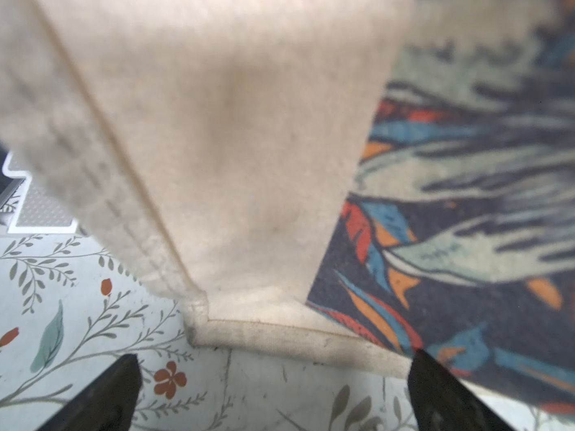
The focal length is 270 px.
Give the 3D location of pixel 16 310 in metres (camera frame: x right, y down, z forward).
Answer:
(-0.151, 0.050, 0.145)

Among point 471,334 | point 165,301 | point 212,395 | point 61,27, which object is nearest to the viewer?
point 61,27

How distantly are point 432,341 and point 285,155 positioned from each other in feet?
0.24

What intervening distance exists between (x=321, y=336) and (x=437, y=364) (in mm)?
49

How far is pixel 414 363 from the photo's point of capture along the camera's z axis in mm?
95

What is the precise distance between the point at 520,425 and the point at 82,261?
22.9cm

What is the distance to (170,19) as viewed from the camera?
3.9 centimetres

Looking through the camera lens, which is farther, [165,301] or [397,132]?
[165,301]

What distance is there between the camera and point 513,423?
0.382 feet

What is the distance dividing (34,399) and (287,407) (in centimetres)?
11.7

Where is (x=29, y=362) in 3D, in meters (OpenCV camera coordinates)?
(-0.129, 0.068, 0.130)

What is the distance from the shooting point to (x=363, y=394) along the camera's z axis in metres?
0.12

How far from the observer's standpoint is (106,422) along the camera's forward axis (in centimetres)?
7.7

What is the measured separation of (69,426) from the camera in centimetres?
6.2

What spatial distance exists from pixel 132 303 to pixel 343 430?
118 millimetres

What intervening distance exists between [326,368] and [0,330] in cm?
17.2

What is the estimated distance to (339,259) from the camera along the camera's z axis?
8.2cm

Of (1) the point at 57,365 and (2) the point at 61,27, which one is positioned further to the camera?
(1) the point at 57,365

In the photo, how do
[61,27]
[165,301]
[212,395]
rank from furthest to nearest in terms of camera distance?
1. [165,301]
2. [212,395]
3. [61,27]

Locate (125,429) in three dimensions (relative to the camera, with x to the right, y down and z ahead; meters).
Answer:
(-0.051, 0.063, 0.084)

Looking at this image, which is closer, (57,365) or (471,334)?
(471,334)

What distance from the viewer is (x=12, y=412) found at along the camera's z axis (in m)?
0.12

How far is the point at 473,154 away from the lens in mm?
49
